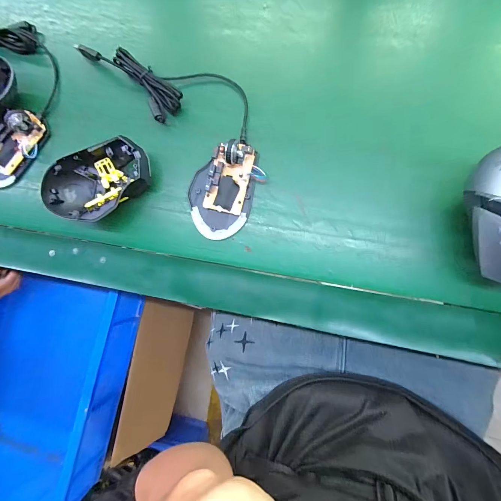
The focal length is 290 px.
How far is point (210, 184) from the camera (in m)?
0.31
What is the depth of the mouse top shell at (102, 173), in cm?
33.2
